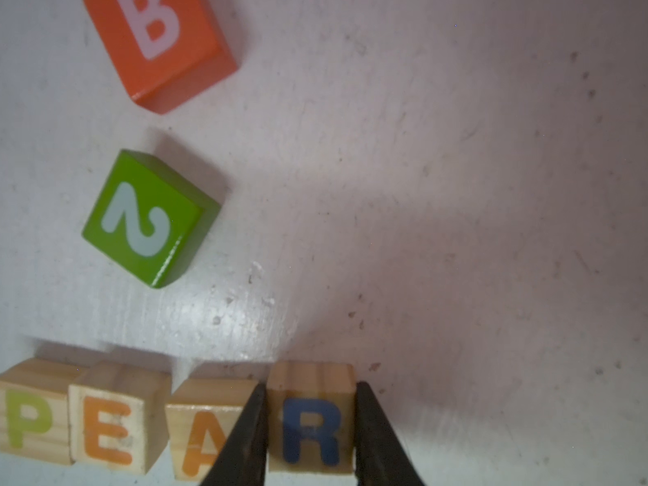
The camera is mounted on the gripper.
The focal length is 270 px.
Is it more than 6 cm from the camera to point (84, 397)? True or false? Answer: True
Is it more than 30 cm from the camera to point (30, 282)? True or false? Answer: False
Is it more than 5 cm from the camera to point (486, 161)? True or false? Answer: True
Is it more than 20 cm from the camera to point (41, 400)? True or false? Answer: False
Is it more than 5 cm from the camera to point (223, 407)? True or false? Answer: True
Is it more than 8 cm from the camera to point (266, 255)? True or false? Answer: True
